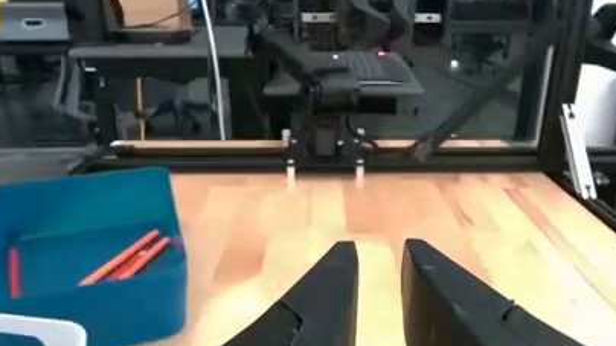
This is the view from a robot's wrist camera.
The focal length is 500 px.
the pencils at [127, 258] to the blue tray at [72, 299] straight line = 15 centimeters
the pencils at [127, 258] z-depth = 53 centimeters
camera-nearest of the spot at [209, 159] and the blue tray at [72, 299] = the blue tray at [72, 299]
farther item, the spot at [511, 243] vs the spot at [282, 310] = the spot at [511, 243]
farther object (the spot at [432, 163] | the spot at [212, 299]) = the spot at [432, 163]
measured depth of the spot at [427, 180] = 75 centimeters
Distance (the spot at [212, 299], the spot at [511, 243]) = 34 centimeters
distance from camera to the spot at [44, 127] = 330 centimeters
